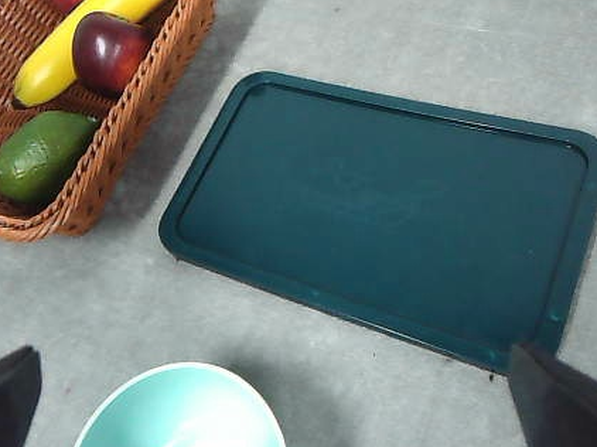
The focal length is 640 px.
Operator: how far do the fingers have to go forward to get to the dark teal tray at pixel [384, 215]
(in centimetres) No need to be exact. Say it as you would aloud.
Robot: Twenty-eight centimetres
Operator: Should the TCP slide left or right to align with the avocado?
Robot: Left
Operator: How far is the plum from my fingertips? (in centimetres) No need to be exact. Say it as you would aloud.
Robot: Thirty-nine centimetres
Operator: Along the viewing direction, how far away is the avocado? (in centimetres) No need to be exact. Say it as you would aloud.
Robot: Forty-four centimetres
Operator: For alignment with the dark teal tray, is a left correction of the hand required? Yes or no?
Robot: No
